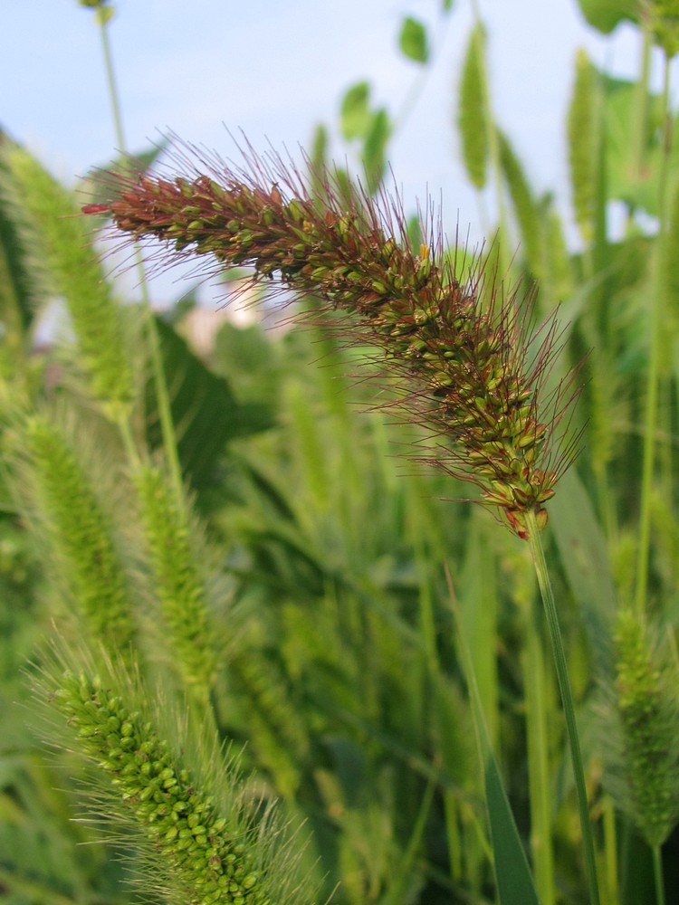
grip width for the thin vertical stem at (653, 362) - 0.002 m
